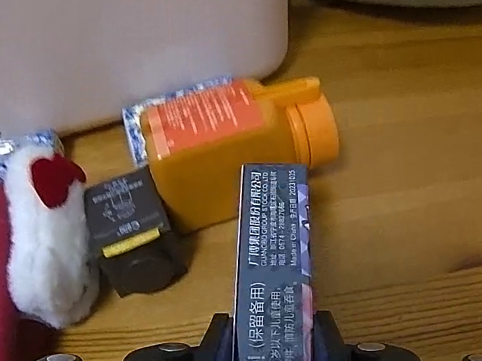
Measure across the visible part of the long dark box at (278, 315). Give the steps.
Real span ≈ 2.0 cm
Opposite edges: (233, 315), (312, 316)
Span in pixels = √((312 − 233)² + (316 − 315)²) = 79 px
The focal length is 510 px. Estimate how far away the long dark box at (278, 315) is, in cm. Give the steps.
Depth = focal length × real span / span in pixels = 510 × 2.0 / 79 = 12.9 cm
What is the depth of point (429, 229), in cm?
21.9
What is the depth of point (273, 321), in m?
0.127
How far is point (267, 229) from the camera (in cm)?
14.5
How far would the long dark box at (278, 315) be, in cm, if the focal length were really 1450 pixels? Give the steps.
Depth = focal length × real span / span in pixels = 1450 × 2.0 / 79 = 36.7 cm
